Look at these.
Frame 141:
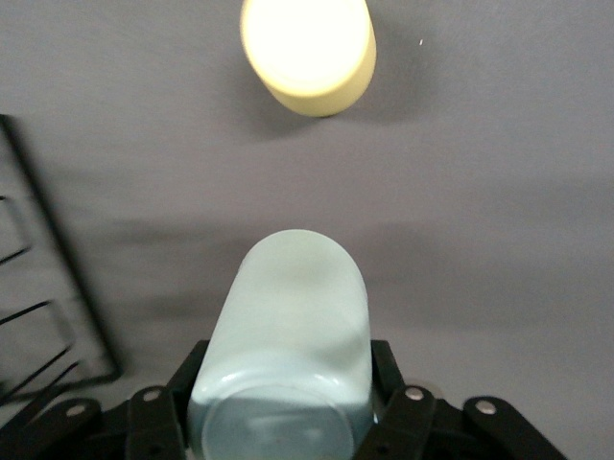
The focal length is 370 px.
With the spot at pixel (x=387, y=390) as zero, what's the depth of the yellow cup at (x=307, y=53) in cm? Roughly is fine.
The depth gap between the spot at pixel (x=387, y=390) and the farther yellow cup at (x=307, y=53) is 4 cm.
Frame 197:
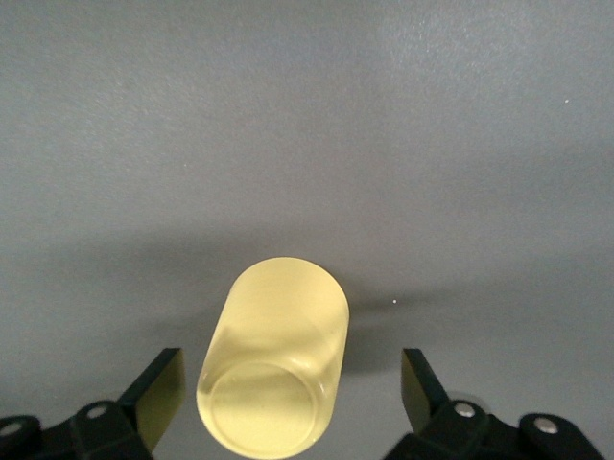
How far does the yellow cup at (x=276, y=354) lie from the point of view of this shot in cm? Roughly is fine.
Judging by eye, the yellow cup at (x=276, y=354) is 14 cm from the camera.
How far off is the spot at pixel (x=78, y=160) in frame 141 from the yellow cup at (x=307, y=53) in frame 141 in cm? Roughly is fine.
Measured point to point, the yellow cup at (x=307, y=53) in frame 141 and the spot at pixel (x=78, y=160) in frame 141 are 20 cm apart.
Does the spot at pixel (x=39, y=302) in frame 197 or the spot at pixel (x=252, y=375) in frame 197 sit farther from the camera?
Between the spot at pixel (x=39, y=302) in frame 197 and the spot at pixel (x=252, y=375) in frame 197, the one lying at greater depth is the spot at pixel (x=39, y=302) in frame 197.
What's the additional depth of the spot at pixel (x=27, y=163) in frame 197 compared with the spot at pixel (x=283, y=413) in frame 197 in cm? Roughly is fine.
Relative to the spot at pixel (x=283, y=413) in frame 197, the spot at pixel (x=27, y=163) in frame 197 is further back by 6 cm.
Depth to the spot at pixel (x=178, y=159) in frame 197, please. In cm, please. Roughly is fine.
The camera is separated from the spot at pixel (x=178, y=159) in frame 197 by 21 cm.
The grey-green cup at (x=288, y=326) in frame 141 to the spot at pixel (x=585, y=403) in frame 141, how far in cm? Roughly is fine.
The distance from the grey-green cup at (x=288, y=326) in frame 141 to the spot at pixel (x=585, y=403) in frame 141 is 32 cm.
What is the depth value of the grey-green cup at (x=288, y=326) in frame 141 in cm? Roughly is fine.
From where the picture was taken, the grey-green cup at (x=288, y=326) in frame 141 is about 12 cm away.
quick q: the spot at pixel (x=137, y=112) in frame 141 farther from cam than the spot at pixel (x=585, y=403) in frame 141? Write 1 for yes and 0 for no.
0
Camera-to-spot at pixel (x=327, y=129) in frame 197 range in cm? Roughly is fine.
The scene depth at the spot at pixel (x=327, y=129) in frame 197 is 20 cm.
